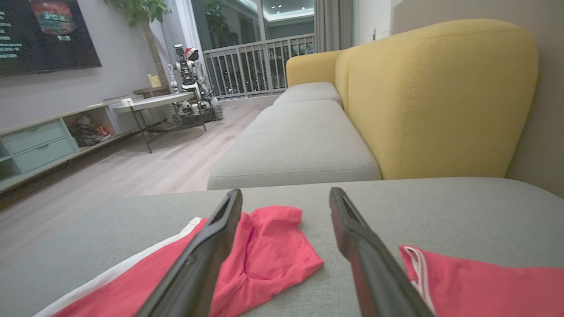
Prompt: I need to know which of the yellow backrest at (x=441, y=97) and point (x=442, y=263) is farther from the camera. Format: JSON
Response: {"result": "yellow backrest at (x=441, y=97)"}

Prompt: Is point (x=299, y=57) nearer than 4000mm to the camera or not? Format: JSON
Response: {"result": true}

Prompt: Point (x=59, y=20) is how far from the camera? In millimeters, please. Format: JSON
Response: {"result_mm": 2006}

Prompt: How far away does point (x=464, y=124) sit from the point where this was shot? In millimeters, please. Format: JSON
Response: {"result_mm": 512}

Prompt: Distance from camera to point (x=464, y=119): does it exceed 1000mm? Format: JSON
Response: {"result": false}

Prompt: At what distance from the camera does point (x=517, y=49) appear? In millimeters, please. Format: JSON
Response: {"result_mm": 430}

